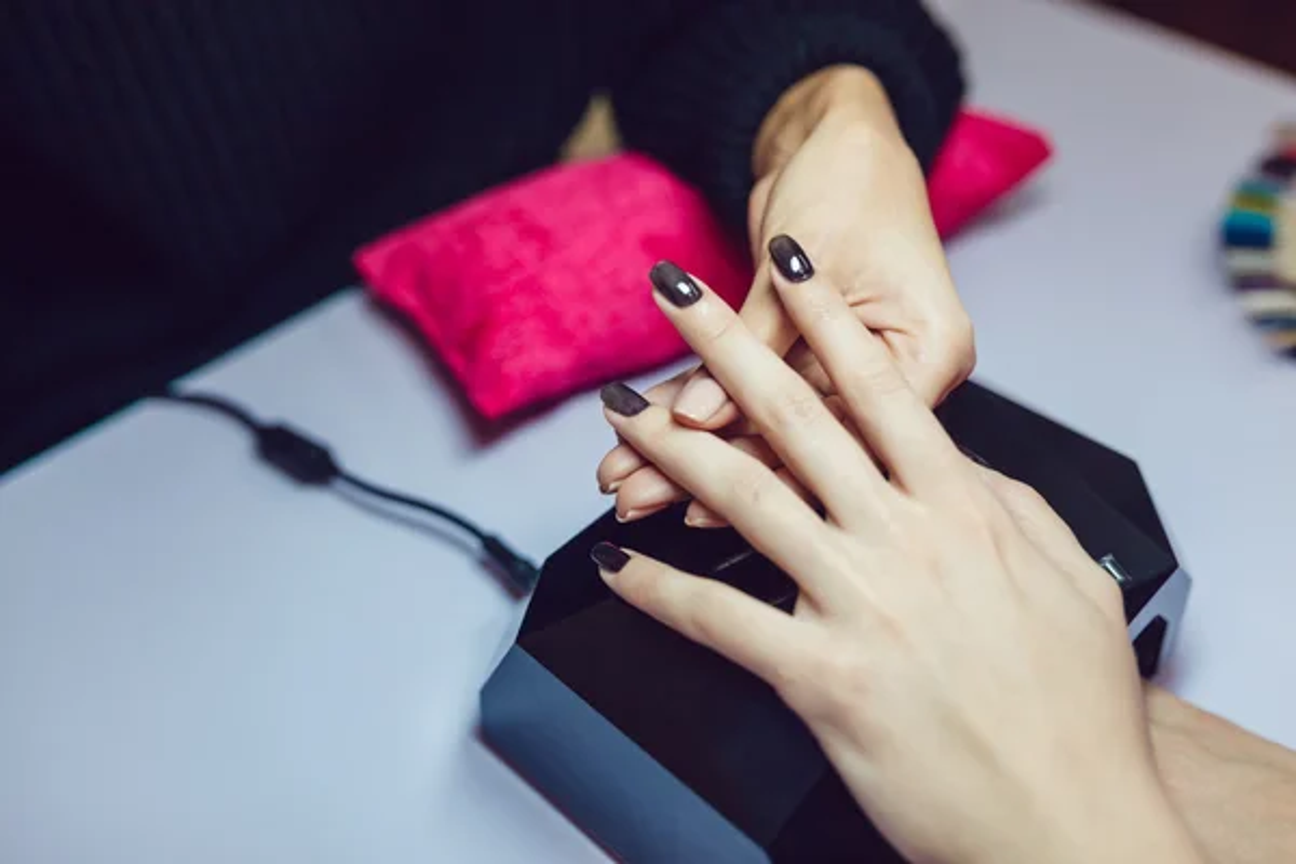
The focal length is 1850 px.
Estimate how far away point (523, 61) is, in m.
0.803
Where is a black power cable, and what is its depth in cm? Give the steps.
Position in the image: (329, 471)
Edges: (169, 389), (536, 575)
Apparent size = √((536 - 169)² + (575 - 389)²) = 411 px
Physical size ≈ 14.8 cm
Depth = focal length × physical size / apparent size = 1850 × 14.8 / 411 = 66.6 cm
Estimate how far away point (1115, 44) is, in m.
0.913
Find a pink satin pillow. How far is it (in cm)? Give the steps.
Position in the image: (595, 262)
Edges: (381, 301), (1048, 152)
Apparent size = √((1048 - 381)² + (301 - 152)²) = 683 px
Physical size ≈ 26.4 cm
Depth = focal length × physical size / apparent size = 1850 × 26.4 / 683 = 71.5 cm
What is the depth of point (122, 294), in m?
0.734
